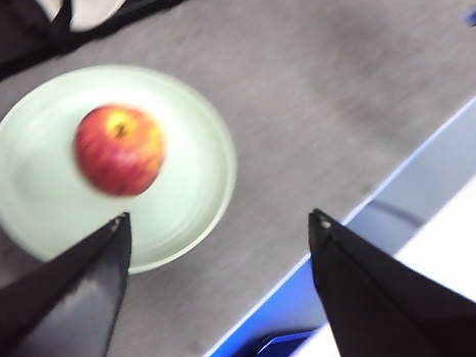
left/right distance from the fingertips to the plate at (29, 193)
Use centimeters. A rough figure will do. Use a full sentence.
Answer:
Measured left/right from the fingertips, the plate at (29, 193) sits 16 centimetres to the left.
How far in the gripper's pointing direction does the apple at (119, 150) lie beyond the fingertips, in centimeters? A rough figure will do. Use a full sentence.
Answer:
The forward offset of the apple at (119, 150) from the gripper's fingertips along the gripper's pointing direction is 21 centimetres.
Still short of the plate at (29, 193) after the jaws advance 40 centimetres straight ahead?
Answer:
no
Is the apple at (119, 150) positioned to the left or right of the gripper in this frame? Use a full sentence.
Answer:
Relative to my fingers, the apple at (119, 150) is on my left.
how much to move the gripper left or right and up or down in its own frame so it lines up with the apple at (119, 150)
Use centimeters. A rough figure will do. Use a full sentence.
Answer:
It's 8 centimetres to the left and 6 centimetres down in the gripper's frame.
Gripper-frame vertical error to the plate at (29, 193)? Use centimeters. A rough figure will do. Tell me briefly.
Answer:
Move the gripper 11 centimetres down.
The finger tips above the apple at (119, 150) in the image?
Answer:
No.
